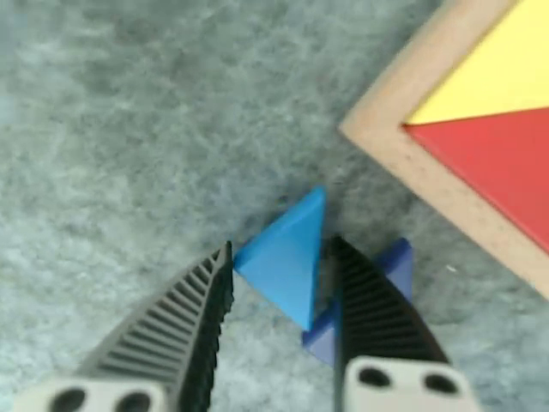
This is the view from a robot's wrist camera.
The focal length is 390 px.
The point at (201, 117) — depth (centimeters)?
10.0 centimeters

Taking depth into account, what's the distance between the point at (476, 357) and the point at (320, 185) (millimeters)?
89 millimeters

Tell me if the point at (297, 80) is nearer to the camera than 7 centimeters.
no

